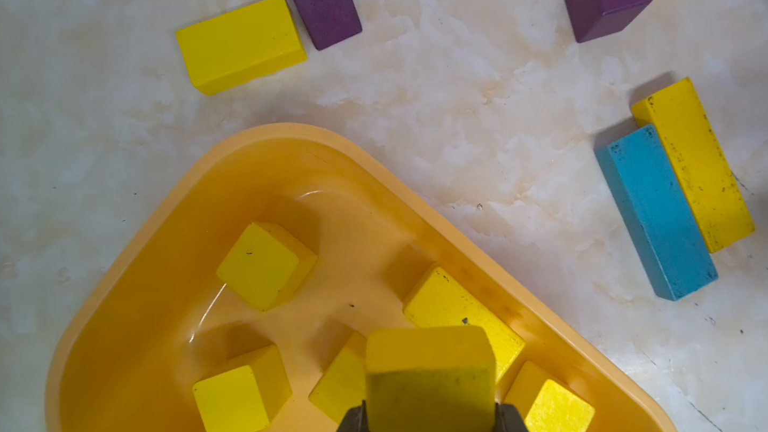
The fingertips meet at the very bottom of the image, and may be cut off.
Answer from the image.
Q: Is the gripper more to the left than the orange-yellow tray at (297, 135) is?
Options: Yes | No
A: No
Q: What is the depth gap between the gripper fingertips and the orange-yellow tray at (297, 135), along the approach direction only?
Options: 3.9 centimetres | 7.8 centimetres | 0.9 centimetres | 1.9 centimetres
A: 7.8 centimetres
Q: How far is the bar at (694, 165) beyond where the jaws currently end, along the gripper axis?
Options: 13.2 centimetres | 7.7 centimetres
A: 13.2 centimetres
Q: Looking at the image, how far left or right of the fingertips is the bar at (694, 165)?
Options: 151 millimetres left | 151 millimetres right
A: 151 millimetres right
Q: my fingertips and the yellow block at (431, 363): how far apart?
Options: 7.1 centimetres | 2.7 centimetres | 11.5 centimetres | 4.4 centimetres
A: 2.7 centimetres
